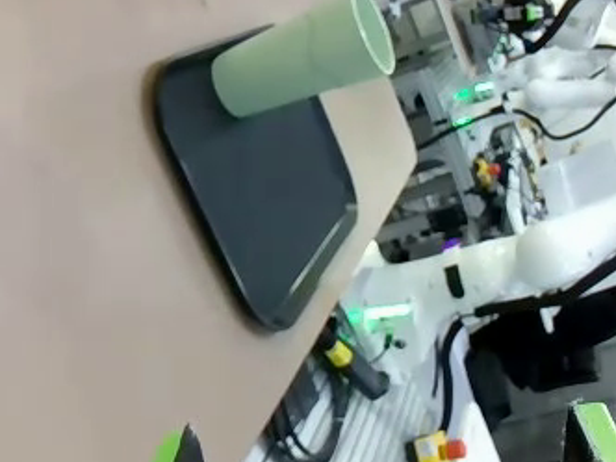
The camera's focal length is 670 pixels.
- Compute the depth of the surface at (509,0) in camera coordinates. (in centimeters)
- 113.1 centimeters
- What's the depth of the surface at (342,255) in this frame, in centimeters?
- 78.3 centimeters
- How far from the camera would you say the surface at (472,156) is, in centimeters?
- 238.3 centimeters
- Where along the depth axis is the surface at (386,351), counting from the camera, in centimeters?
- 110.4 centimeters
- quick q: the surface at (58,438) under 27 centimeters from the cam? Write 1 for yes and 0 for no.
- 0
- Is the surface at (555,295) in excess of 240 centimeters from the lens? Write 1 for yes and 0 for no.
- 0
